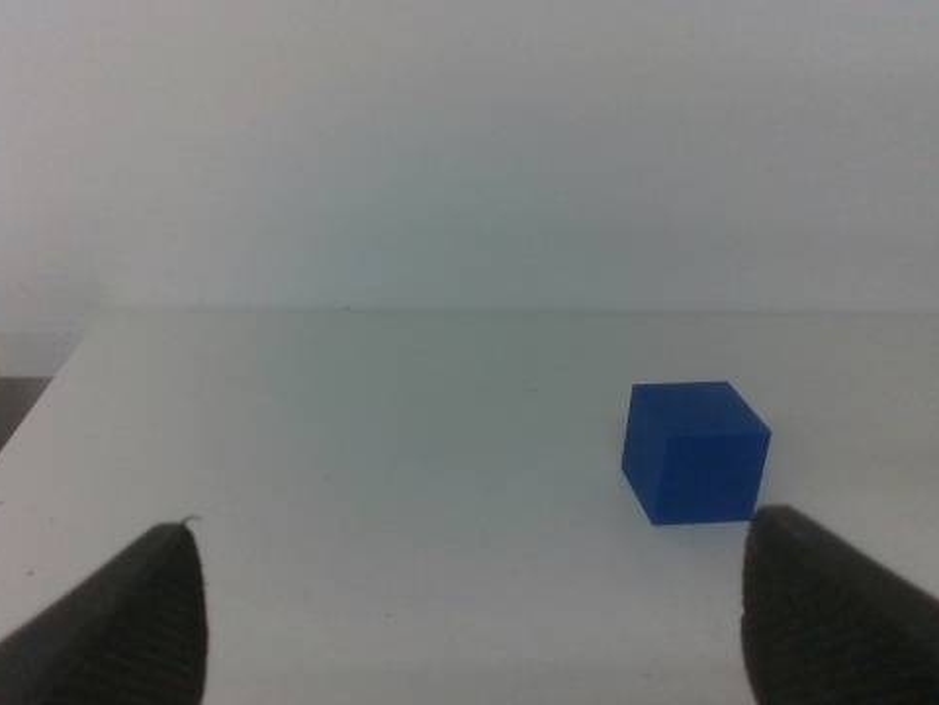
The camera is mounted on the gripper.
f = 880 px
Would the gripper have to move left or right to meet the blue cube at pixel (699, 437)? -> Right
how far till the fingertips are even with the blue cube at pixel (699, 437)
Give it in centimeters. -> 26.6 centimeters
